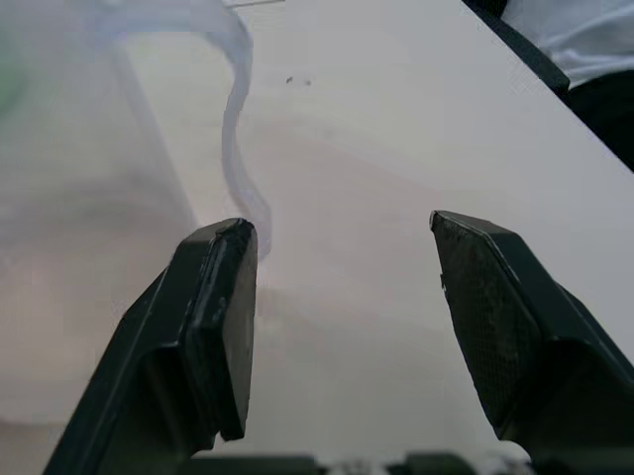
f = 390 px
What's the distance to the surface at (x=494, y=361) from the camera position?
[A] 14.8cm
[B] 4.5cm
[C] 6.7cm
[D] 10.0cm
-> [C]
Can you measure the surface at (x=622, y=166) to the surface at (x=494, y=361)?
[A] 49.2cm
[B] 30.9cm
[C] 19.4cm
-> [C]
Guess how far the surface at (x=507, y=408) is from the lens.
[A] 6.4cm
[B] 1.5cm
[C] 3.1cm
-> [A]
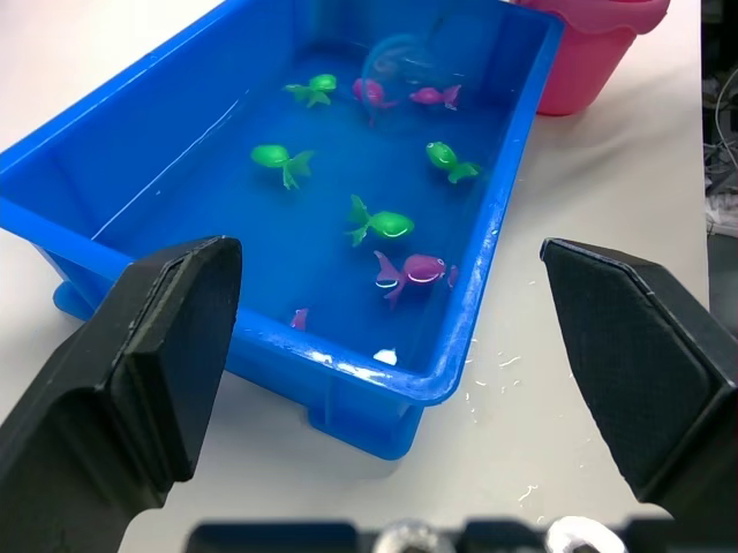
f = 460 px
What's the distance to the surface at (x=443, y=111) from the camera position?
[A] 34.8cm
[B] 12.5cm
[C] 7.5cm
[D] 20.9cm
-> [A]
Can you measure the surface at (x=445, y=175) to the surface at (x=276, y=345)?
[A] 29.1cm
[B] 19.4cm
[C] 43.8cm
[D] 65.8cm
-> [B]
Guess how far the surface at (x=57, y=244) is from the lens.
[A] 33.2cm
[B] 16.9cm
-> [B]
